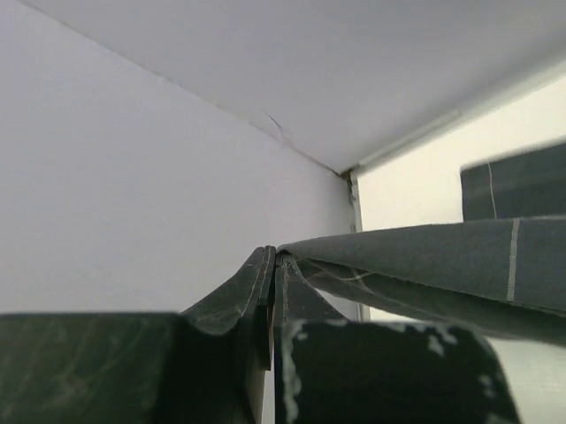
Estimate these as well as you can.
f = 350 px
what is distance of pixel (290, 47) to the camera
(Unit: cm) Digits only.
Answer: 38.5
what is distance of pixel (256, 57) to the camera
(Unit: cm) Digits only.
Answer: 39.7
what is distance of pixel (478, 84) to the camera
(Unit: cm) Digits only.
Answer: 43.4
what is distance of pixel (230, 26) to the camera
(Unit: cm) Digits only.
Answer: 36.2
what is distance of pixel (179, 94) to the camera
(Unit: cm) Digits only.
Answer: 42.9
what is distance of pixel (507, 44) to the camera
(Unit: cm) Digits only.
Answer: 38.3
